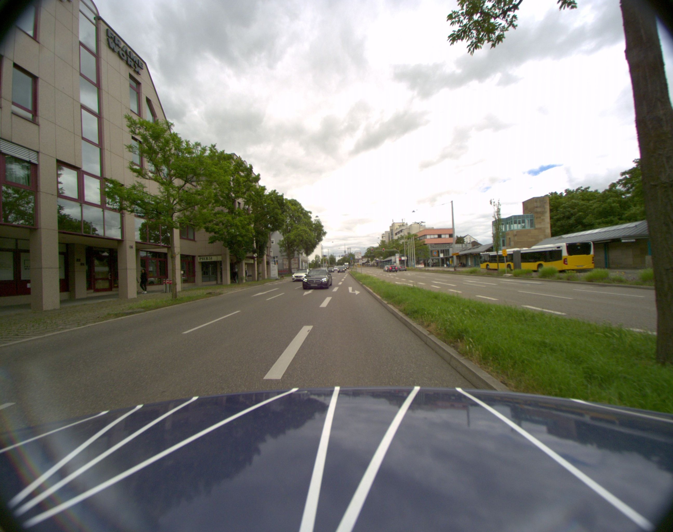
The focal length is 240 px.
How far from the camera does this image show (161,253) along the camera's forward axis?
21.0 m

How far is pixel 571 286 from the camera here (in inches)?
584

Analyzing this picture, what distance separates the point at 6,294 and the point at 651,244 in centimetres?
2148

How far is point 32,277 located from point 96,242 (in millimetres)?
3983

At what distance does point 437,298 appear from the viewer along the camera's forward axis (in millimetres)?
8643

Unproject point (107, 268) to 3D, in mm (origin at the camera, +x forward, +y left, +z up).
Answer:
(16511, 16116, 1)

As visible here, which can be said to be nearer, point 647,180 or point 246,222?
point 647,180

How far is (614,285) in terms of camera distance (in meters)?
13.7

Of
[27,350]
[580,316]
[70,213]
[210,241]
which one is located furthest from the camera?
[210,241]

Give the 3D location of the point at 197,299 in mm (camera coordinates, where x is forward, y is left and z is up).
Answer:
(12874, 7612, -1653)

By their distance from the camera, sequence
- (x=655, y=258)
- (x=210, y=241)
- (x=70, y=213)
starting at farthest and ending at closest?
1. (x=210, y=241)
2. (x=70, y=213)
3. (x=655, y=258)

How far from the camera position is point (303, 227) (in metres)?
42.5

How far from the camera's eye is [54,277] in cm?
1039

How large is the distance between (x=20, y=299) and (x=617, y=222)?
7248 centimetres

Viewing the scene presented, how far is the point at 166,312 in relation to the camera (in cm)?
979

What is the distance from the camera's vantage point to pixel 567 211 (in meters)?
49.2

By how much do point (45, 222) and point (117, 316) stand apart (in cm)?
626

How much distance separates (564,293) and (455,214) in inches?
1032

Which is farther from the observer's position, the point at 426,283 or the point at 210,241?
the point at 210,241

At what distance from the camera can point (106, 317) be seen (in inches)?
325

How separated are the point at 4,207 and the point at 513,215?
5335 centimetres

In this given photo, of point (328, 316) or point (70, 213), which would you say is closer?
point (328, 316)

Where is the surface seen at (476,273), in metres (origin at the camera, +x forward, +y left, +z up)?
(28.28, -16.60, -0.64)
